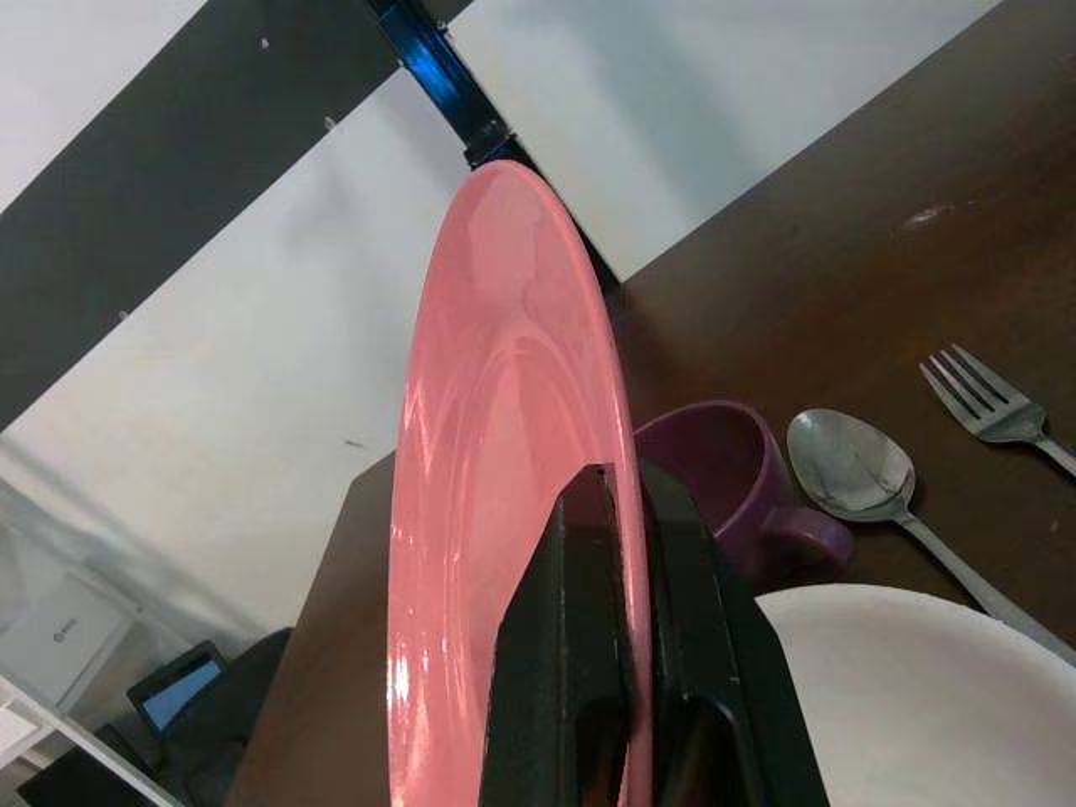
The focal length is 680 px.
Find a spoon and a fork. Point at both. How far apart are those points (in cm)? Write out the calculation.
Spoon: at (858, 479), depth: about 26.4 cm
Fork: at (992, 406), depth: about 25.7 cm
Gap in the image plane: about 5.6 cm
Depth gap = 26.4 - 25.7 = 0.7 cm
Distance = sqrt(gap in the image plane^2 + depth gap^2) = sqrt(5.6^2 + 0.7^2) = 5.6 cm
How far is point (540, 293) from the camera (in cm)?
16.0
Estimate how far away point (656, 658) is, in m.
0.07
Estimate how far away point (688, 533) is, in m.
0.08
